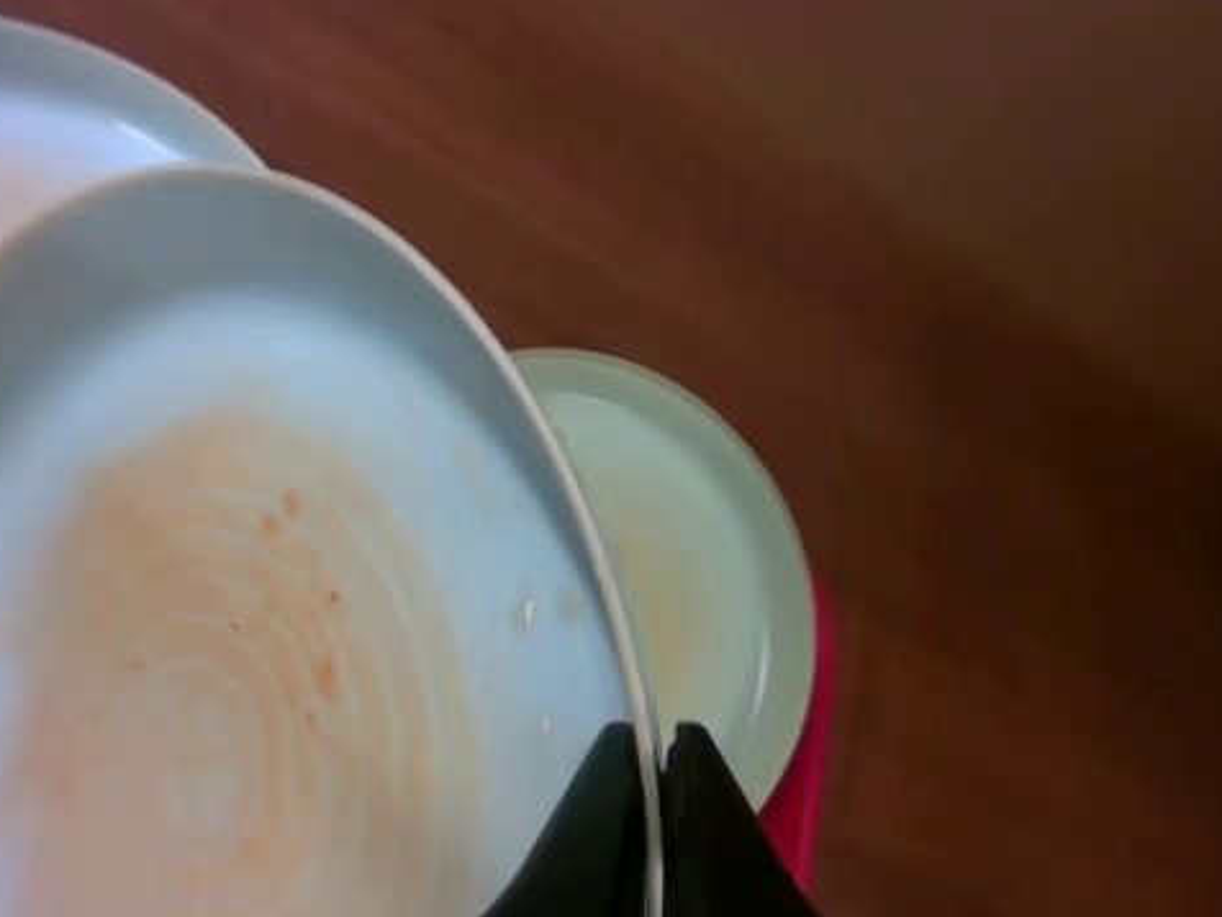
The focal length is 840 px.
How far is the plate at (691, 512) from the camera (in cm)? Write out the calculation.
Physical span ≈ 16.3 cm
Edge pixels: (622, 362), (782, 768)
Apparent span = √((782 − 622)² + (768 − 362)²) = 436 px
Depth = focal length × physical span ÷ apparent span = 840 × 16.3 ÷ 436 = 31.4 cm
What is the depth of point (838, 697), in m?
0.36
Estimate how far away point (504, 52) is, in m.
0.42
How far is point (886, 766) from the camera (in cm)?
35.6
